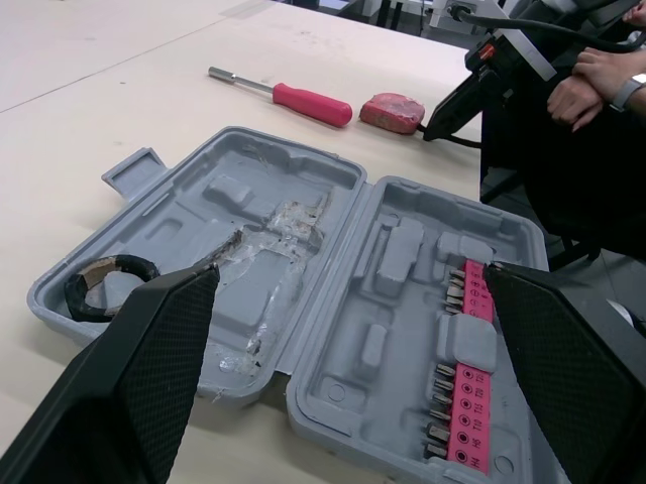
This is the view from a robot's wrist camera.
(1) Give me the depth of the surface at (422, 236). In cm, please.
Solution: Close to 25.5 cm.
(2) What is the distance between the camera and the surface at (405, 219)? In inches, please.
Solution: 10.4 in or so.
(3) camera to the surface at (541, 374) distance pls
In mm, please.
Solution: Maybe 76 mm.
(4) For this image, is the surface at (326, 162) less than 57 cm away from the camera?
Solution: yes
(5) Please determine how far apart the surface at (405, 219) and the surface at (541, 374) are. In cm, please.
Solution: Approximately 19.4 cm.
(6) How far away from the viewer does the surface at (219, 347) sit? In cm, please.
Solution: Maybe 18.8 cm.
